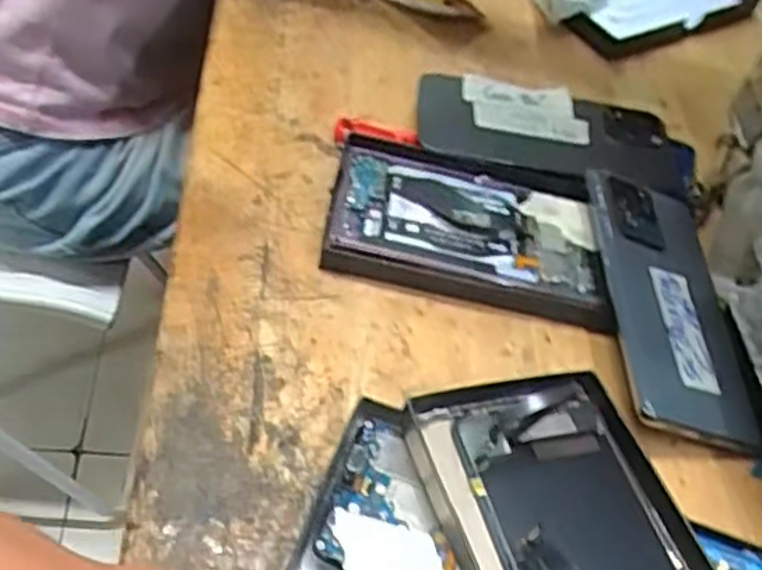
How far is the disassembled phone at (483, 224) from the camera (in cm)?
42.3
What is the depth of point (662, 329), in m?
0.401
